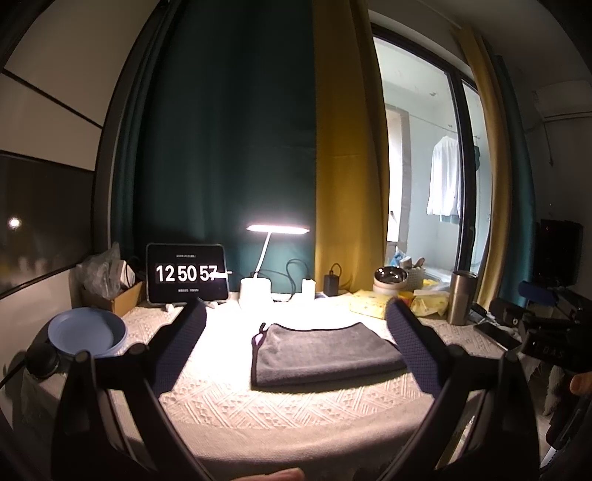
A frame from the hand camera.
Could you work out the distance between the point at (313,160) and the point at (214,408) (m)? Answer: 0.708 m
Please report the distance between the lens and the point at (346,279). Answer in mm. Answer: 792 mm
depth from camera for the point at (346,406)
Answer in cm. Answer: 27.7 cm
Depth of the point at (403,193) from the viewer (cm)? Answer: 238.1 cm
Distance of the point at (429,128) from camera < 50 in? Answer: no
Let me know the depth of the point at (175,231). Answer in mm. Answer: 655 mm
